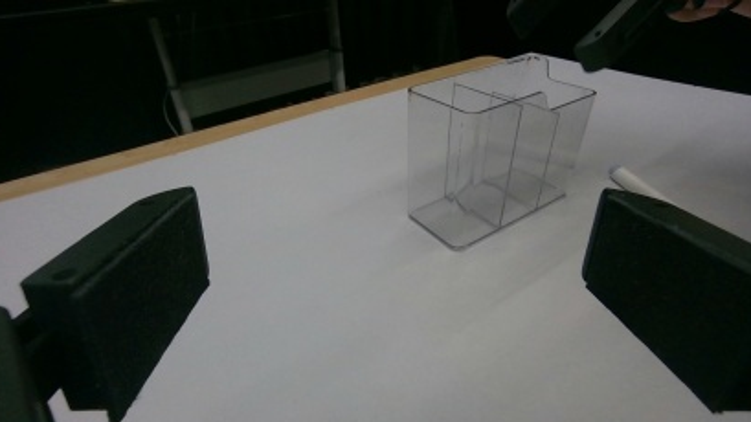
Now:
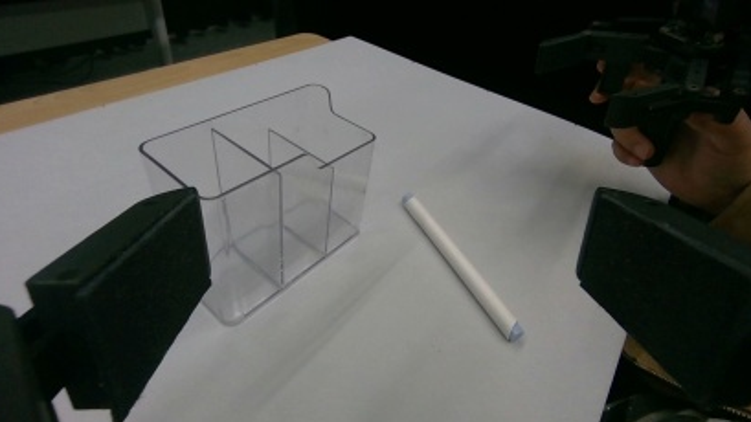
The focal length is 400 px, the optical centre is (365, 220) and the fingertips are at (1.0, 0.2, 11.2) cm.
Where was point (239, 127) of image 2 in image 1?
[475, 84]
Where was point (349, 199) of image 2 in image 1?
[556, 170]
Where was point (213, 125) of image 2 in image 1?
[456, 80]
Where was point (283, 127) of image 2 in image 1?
[504, 92]
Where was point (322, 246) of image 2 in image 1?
[533, 202]
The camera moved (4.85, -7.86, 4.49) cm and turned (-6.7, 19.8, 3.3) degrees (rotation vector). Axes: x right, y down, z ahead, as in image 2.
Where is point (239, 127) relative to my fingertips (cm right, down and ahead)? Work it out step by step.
In image 1: (475, 84)
Lens distortion: small
Corrected for the turn = (475, 84) rotated by (6.7, -19.8, -3.3) degrees = (326, 32)
Shift in y = 32 - 127 = -95 px
Pixels from centre = 32 - 220 = -188 px
Depth = (focal length · move down - pixels from centre · move ahead) / shift = (400 · (-7.86) - (-188) · 4.49) / (-95) = (-3144 - (-844.12)) / (-95) = -2299.88 / (-95) = 24.2 cm
Right of the camera = (x - centre x) · depth / focal length = (239 - 365) · 24.2 / 400 = -7.6 cm
Down from the camera = (y - centre y) · depth / focal length = (127 - 220) · 24.2 / 400 = -5.6 cm
From the fingertips = (right, down, depth) - fingertips = (-7.6, -5.6, 24.2) - (1.0, 0.2, 11.2) = (-8.6, -5.8, 13.0) cm
Between the fingers? no
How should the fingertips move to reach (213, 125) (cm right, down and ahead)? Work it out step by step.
In image 1: (456, 80)
Lens distortion: small
Corrected for the turn = (456, 80) rotated by (6.7, -19.8, -3.3) degrees = (307, 26)
Shift in y = 26 - 125 = -99 px
Pixels from centre = 26 - 220 = -194 px
Depth = (focal length · move down - pixels from centre · move ahead) / shift = (400 · (-7.86) - (-194) · 4.49) / (-99) = (-3144 - (-871.06)) / (-99) = -2272.94 / (-99) = 23.0 cm
Right of the camera = (x - centre x) · depth / focal length = (213 - 365) · 23.0 / 400 = -8.7 cm
Down from the camera = (y - centre y) · depth / focal length = (125 - 220) · 23.0 / 400 = -5.5 cm
From the fingertips = (right, down, depth) - fingertips = (-8.7, -5.5, 23.0) - (1.0, 0.2, 11.2) = (-9.7, -5.7, 11.8) cm
Between the fingers? no
